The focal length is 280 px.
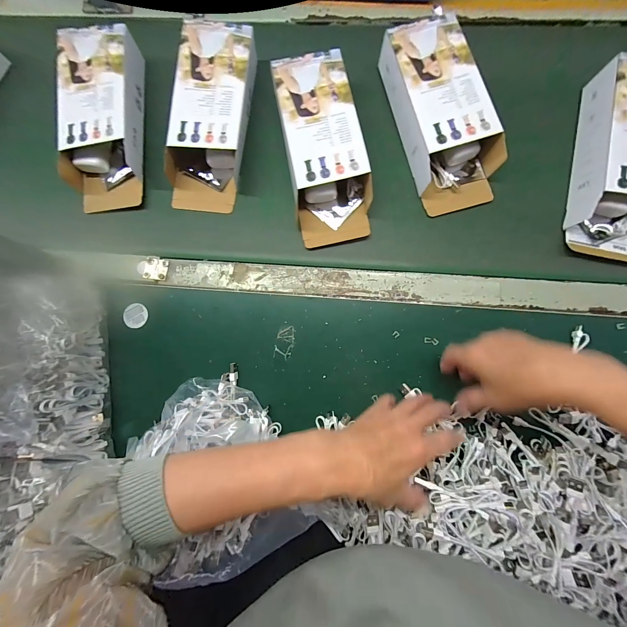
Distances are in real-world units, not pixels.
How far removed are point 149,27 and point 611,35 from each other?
682mm

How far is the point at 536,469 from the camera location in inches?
12.17

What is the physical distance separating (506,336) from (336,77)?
39.1 cm

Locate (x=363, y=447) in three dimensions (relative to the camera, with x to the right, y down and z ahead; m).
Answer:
(0.044, 0.116, 0.246)

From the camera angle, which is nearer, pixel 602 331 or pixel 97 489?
pixel 97 489

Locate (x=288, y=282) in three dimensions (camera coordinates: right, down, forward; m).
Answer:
(-0.035, -0.044, 0.400)

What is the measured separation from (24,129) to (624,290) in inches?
37.98

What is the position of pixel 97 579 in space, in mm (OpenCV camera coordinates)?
(-133, 164, 174)

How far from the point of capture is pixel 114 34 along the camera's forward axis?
1.308ft

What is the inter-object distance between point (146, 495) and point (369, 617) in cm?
20.3

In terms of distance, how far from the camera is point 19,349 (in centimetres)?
29.6

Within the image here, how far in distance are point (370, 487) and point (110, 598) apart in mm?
183

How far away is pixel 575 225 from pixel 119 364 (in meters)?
0.650

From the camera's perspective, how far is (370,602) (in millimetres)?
237

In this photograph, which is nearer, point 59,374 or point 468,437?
point 59,374

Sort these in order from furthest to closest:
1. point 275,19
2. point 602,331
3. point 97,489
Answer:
1. point 275,19
2. point 602,331
3. point 97,489

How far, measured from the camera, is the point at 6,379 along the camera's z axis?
0.292 metres

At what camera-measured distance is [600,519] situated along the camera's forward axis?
294 mm

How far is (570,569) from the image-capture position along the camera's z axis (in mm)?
285

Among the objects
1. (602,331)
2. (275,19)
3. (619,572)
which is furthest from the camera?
(275,19)

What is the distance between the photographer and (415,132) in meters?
0.379

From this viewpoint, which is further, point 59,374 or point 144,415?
point 144,415

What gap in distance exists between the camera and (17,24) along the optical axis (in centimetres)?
44.9
